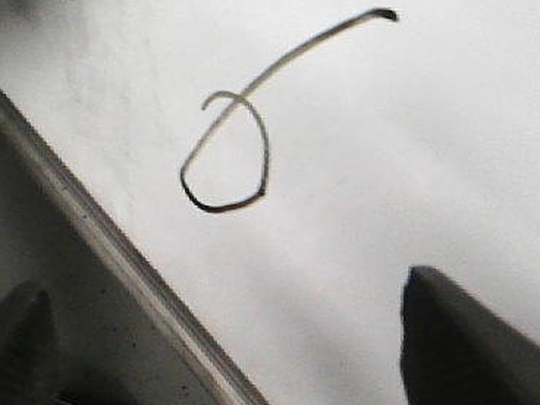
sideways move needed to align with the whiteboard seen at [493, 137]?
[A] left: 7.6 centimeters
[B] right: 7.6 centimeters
B
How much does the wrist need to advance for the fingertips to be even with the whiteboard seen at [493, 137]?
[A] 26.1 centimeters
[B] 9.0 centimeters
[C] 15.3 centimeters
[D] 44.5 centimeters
B
